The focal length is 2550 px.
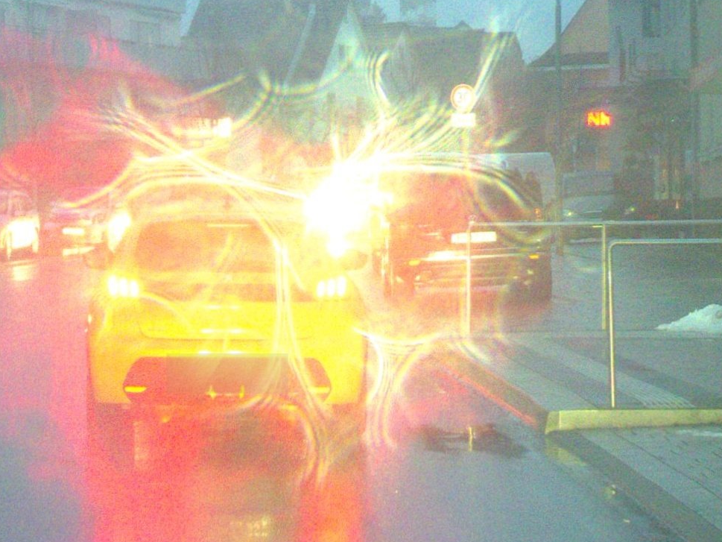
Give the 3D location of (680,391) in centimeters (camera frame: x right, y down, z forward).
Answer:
(209, 78, 1677)

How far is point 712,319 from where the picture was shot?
23547mm

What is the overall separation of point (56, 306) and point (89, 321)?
21 centimetres

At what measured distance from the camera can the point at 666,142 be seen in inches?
2673

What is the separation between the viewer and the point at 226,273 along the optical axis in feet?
48.5

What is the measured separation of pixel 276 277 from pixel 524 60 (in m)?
43.8

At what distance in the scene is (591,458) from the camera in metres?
15.6

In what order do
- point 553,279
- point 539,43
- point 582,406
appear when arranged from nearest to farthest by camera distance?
point 582,406 → point 553,279 → point 539,43

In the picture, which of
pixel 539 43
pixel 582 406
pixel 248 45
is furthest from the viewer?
pixel 248 45

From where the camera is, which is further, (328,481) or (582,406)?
(582,406)

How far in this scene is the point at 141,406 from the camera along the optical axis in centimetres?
1470

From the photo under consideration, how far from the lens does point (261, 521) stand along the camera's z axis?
14.7 meters

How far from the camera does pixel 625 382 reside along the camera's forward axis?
15.7 meters

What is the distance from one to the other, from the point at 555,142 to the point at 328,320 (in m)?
43.8

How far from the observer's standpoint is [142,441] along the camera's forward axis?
48.1 feet

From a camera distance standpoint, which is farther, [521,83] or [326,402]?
[521,83]

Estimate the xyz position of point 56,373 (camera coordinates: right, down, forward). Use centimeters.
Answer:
(-175, 58, 1461)

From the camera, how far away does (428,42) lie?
58287 mm

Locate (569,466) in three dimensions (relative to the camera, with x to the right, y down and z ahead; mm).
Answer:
(1269, 1180, 15571)

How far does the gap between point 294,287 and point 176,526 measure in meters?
1.52

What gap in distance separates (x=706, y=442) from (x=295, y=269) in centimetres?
259

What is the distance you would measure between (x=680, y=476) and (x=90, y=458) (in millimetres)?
3430
